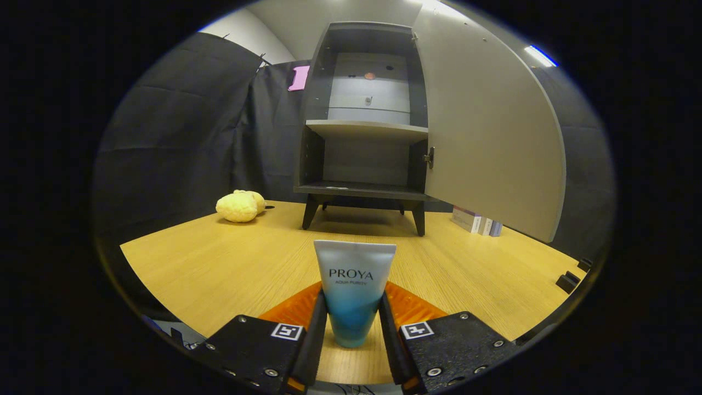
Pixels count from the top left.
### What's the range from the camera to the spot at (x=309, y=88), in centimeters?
37.5 centimetres.

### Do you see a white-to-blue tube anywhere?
Yes.

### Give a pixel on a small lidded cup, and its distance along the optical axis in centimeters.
This photo doesn't show any small lidded cup.

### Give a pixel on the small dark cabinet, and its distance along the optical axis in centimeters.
(x=364, y=126), 41.0 centimetres

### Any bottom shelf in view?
Yes.

